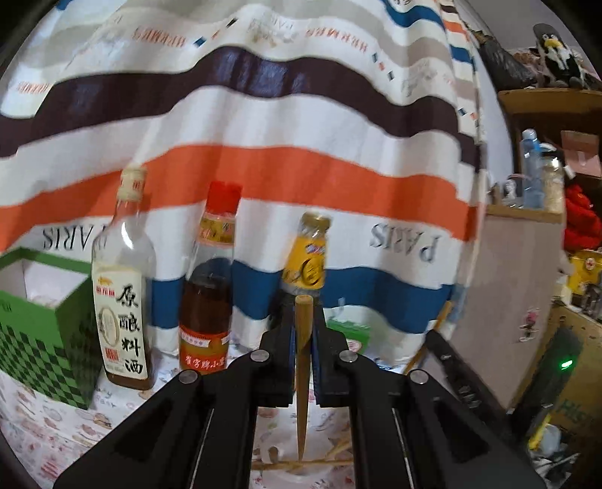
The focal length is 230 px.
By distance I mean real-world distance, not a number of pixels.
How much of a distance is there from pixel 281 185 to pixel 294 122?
0.073m

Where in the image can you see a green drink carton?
(348, 331)

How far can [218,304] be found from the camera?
0.227m

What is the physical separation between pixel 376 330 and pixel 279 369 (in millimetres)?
277

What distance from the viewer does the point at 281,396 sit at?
0.223 feet

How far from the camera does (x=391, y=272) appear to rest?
31.0cm

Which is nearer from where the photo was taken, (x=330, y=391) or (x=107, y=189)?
(x=330, y=391)

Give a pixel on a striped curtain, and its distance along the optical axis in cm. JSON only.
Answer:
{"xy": [263, 151], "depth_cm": 24.7}

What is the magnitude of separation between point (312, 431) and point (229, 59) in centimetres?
50.3

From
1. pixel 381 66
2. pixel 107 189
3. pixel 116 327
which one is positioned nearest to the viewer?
pixel 116 327

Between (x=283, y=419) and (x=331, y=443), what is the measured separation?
8.1cm

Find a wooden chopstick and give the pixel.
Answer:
(302,376)

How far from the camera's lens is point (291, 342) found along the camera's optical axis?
93mm

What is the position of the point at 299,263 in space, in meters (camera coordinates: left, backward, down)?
(0.000, -0.249, 0.013)

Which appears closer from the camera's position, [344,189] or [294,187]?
[294,187]

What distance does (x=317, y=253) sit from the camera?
0.249 metres

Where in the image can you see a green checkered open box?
(45, 331)

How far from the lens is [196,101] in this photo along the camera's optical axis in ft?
0.619

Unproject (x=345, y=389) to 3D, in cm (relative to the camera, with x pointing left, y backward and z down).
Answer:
(-1.6, -6.8, 4.8)

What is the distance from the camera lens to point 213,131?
0.696 feet

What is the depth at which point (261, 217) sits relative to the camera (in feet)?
0.836
